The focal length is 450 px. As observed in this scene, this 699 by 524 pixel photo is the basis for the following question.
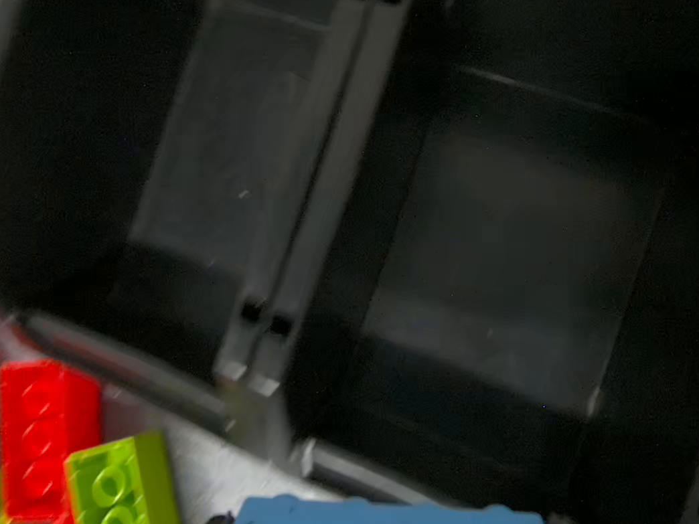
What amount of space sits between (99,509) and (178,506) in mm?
31

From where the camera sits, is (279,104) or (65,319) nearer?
(65,319)

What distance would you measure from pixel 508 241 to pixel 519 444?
0.251ft

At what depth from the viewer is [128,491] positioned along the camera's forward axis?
19.9 centimetres

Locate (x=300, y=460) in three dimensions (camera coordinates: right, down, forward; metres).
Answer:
(-0.016, 0.062, 0.149)

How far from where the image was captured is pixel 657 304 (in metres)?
0.144

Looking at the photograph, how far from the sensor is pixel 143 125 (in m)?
0.214

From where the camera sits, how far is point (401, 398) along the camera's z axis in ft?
0.608

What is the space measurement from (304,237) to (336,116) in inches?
1.26

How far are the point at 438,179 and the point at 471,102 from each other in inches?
1.33

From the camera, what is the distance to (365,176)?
5.12 inches

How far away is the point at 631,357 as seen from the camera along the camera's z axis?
15.1 centimetres

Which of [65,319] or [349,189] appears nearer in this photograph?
[349,189]

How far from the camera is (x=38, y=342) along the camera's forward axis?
191mm

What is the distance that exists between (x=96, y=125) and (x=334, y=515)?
174 mm

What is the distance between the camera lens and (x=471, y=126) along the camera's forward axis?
0.189 meters

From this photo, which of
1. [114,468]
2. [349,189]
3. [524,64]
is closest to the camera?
[349,189]

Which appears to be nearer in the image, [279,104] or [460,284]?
[460,284]

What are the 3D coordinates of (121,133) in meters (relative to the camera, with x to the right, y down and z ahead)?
(-0.096, -0.051, 0.205)

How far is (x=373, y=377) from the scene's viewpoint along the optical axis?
0.189 meters

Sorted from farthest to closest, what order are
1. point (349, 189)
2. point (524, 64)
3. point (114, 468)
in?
point (114, 468) > point (524, 64) > point (349, 189)

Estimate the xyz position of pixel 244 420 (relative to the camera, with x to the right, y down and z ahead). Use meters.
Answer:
(-0.032, 0.047, 0.144)

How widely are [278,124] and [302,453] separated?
0.445ft
